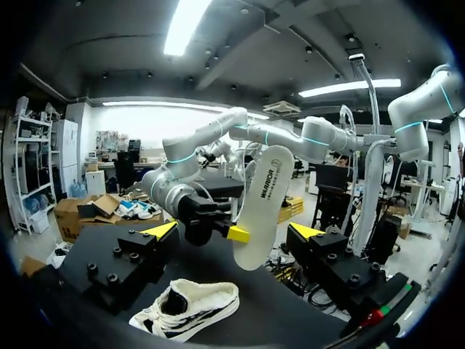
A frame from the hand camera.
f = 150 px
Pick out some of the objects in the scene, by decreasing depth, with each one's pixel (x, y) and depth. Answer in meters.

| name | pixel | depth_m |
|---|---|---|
| black office chair | [298, 166] | 6.966 |
| black office chair | [125, 174] | 2.821 |
| black monitor | [328, 177] | 1.327 |

